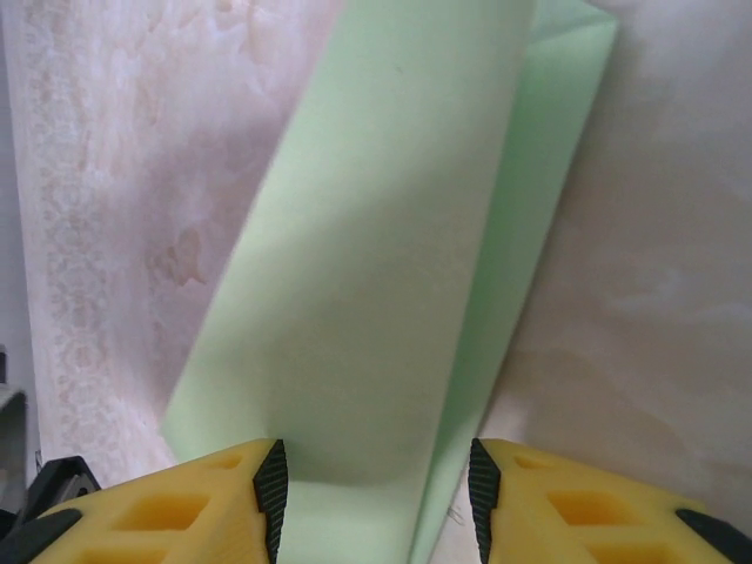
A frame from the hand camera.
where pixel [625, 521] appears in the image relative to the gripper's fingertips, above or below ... below
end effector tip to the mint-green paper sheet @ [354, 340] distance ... 3 cm
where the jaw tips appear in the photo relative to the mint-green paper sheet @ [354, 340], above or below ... below
